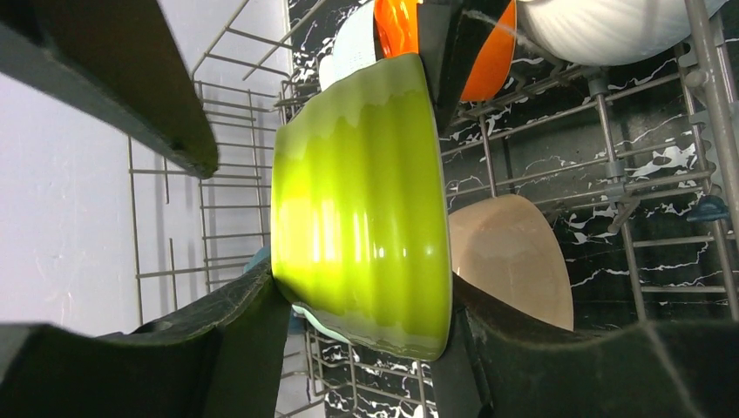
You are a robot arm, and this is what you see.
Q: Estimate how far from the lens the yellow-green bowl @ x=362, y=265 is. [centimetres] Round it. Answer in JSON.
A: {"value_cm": 9}
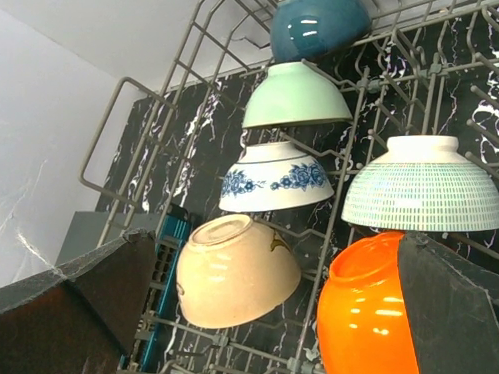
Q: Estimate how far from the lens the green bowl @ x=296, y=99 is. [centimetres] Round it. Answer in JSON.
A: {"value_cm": 43}
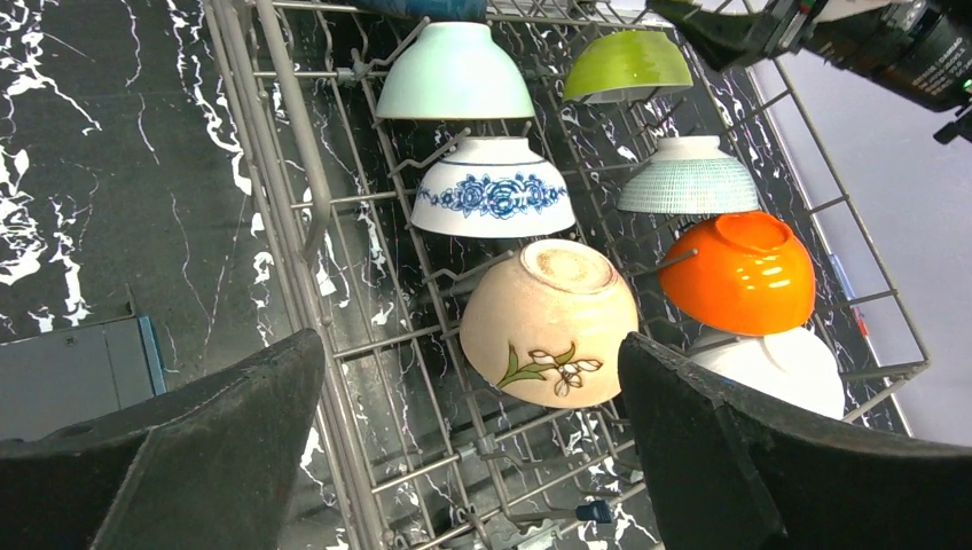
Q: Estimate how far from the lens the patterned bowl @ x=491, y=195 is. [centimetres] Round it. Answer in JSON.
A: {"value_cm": 31}
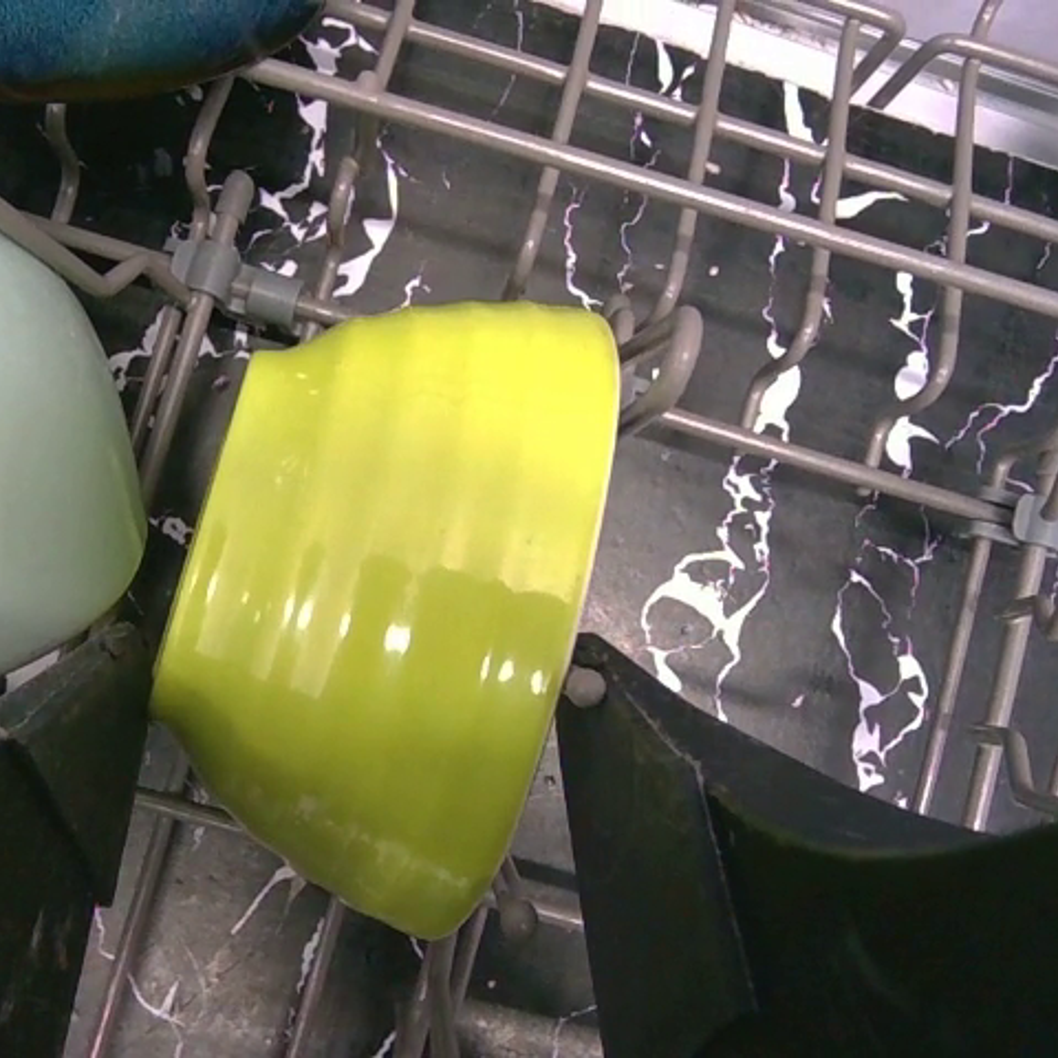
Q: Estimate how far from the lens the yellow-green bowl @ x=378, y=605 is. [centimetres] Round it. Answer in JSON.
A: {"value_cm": 12}
